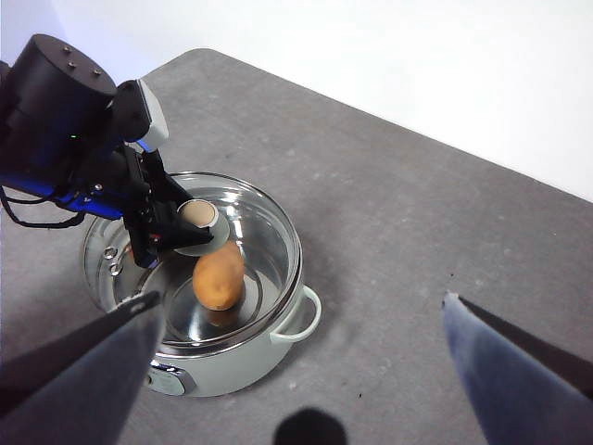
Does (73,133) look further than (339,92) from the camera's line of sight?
No

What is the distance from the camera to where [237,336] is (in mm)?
438

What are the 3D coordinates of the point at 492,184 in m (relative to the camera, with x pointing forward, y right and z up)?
(0.769, 0.346, 0.068)

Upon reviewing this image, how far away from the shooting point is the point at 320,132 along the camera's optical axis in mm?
859

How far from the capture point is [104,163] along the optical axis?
348mm

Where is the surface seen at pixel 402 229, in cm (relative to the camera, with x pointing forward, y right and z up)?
(69.9, 16.5, -1.4)

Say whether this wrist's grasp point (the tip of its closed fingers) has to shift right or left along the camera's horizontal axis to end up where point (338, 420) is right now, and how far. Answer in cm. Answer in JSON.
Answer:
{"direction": "right", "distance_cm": 4.2}

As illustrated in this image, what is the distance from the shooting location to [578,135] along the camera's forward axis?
2.261ft

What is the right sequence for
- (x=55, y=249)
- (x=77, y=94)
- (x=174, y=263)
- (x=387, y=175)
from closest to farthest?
(x=77, y=94)
(x=174, y=263)
(x=55, y=249)
(x=387, y=175)

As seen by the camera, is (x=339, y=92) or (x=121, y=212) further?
(x=339, y=92)

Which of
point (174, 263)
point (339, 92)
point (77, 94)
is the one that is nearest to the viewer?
point (77, 94)

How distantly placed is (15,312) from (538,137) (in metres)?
0.871

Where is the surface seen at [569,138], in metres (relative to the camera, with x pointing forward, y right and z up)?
(0.700, 0.443, 0.138)

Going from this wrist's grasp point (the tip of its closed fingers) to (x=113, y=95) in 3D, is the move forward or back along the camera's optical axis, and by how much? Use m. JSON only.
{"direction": "forward", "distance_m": 0.188}

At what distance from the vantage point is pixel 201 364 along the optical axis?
43.2cm

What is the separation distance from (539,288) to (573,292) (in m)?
0.049

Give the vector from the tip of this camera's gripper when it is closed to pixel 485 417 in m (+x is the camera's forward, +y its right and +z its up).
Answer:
(-0.026, 0.047, -0.024)

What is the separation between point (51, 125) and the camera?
0.309m

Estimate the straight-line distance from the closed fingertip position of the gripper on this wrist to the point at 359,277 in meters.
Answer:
0.516

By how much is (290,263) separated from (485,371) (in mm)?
397

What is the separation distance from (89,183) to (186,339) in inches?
10.42

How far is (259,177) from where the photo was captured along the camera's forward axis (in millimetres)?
771

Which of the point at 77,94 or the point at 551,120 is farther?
the point at 551,120

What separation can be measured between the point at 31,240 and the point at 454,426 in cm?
67.3

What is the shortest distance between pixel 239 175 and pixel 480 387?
2.286 ft

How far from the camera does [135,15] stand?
1.144 meters

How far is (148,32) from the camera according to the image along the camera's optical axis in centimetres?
115.5
